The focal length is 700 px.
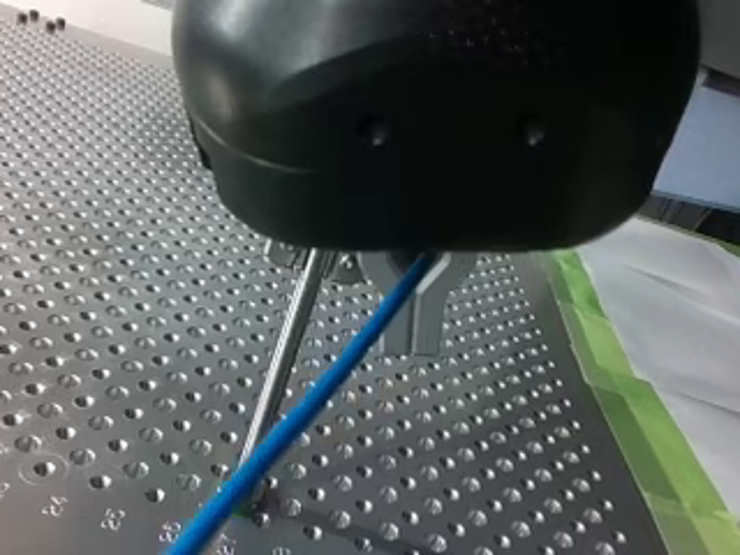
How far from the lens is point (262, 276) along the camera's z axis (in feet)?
1.40

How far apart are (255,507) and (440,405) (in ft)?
0.42

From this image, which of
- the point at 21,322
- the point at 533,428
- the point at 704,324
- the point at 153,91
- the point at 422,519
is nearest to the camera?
the point at 422,519

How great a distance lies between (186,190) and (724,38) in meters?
1.20

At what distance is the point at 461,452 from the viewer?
0.34 metres

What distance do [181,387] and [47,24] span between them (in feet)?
2.04

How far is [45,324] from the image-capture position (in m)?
0.32

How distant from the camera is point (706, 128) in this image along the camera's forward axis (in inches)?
44.92

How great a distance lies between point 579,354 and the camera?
46.7 centimetres

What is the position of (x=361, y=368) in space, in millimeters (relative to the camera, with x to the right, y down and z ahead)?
(-4, 49, 375)

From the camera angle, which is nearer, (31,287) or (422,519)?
(422,519)

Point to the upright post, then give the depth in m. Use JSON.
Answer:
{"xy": [280, 366], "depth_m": 0.238}

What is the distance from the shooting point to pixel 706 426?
1.434 ft

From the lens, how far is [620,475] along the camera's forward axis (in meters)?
0.36

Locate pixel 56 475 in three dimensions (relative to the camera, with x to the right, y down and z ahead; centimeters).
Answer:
(-11.2, 7.1, 24.9)

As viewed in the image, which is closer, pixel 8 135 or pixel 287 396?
pixel 287 396

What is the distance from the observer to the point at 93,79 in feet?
2.14

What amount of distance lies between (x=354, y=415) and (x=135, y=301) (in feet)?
0.42
